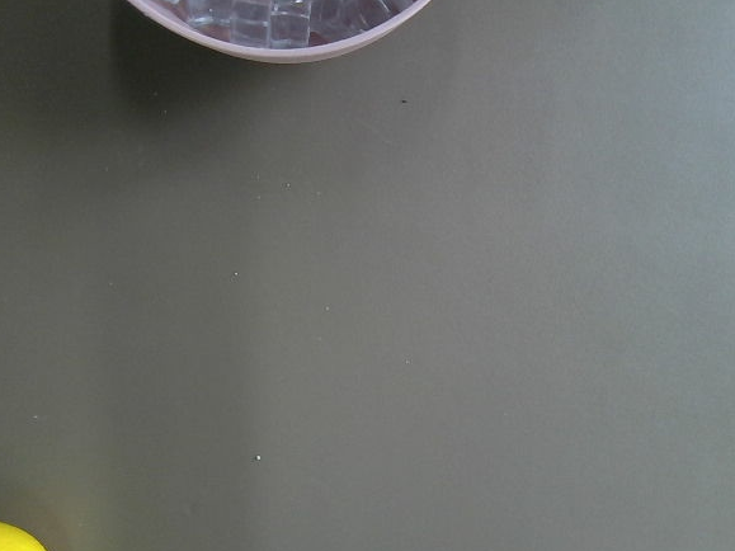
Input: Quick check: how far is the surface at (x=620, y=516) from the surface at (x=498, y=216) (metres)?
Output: 0.205 m
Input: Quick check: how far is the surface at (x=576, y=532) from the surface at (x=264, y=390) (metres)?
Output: 0.217 m
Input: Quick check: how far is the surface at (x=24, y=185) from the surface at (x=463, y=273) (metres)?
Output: 0.268 m
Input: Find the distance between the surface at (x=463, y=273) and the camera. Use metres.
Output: 0.360 m
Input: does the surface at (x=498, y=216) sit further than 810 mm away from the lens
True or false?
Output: False
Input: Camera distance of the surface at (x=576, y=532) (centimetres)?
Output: 37.5 cm
